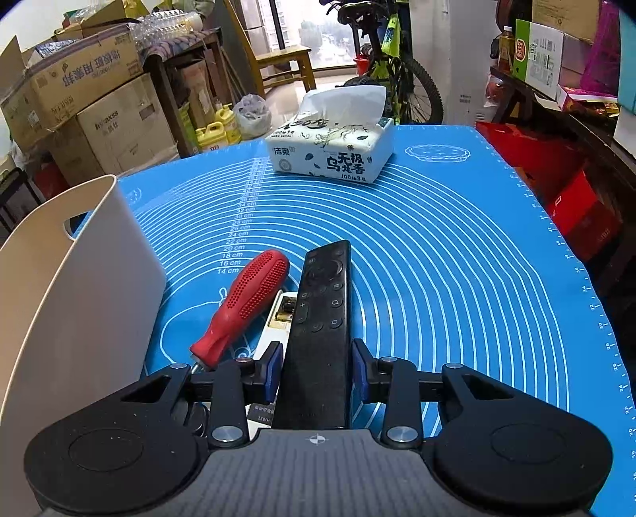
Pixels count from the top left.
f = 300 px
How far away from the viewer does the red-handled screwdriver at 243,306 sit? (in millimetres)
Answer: 202 mm
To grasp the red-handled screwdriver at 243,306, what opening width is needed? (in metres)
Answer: 0.026 m
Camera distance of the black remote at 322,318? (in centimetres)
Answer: 15.5 cm
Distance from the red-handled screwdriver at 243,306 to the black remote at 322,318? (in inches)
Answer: 2.8 in
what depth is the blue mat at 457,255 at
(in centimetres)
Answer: 23.4 cm
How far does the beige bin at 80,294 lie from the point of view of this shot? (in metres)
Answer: 0.135 m
